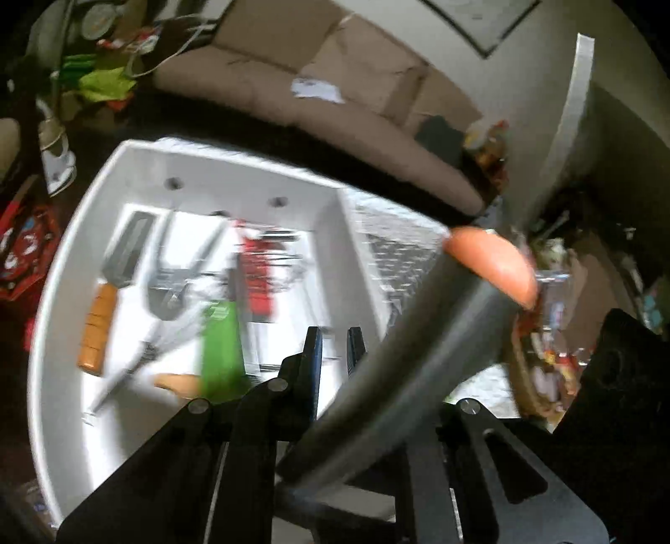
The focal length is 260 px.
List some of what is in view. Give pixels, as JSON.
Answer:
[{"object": "orange-handled knife", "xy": [98, 331]}, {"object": "white container", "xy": [63, 272]}]

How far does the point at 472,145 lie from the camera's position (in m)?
1.790

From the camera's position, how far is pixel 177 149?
243mm

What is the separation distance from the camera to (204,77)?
0.643 meters

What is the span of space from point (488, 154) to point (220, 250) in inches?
85.91

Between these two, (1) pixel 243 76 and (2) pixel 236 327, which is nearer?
(2) pixel 236 327

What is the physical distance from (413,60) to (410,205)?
0.927 metres

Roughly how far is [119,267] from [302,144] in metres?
0.881

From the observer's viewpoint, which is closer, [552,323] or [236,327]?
[236,327]

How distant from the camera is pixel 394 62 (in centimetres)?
108.4

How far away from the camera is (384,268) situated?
491 mm

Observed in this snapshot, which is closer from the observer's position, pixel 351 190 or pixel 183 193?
pixel 183 193

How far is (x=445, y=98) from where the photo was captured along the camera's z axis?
127.4 centimetres

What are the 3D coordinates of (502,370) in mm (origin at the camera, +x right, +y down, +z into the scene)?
(422, 250, 505)

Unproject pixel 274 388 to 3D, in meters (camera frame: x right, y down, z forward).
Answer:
(-0.020, 0.040, 0.078)

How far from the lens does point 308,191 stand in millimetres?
341

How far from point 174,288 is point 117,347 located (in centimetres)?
9.6

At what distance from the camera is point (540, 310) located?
525 millimetres
